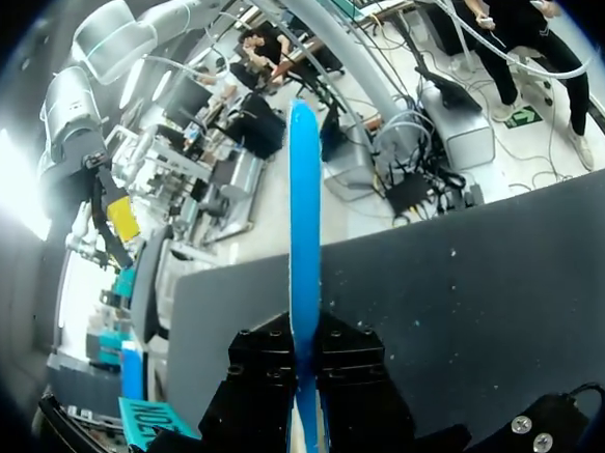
Which one is deeper in the image, the insole at (301, 218) or the spot at pixel (212, 253)?
1: the spot at pixel (212, 253)
2: the insole at (301, 218)
1
Distance from camera: which is greater, the spot at pixel (270, 89) or the spot at pixel (363, 100)?
1: the spot at pixel (270, 89)
2: the spot at pixel (363, 100)
1
what is distance of the spot at pixel (146, 327) to the camera
1: 1825 millimetres
2: 406 millimetres
3: 3869 millimetres
4: 860 millimetres
4
Taking depth into account, what's the distance between the insole at (301, 218) and the spot at pixel (146, 327)?
1: 2595 millimetres
2: 1260 millimetres
3: 5345 millimetres
2
Work out how far the spot at pixel (446, 224) is from the camera's viewpoint.
1: 383 millimetres
2: 250 millimetres
3: 164 millimetres
4: 107 millimetres
3
How far is the spot at pixel (142, 324) from me, looking through this camera?
1: 886 millimetres
2: 546 millimetres
3: 208 millimetres
4: 337 millimetres
1
What depth does the camera see the spot at pixel (430, 156) at?
1: 818 millimetres
2: 533 millimetres
1
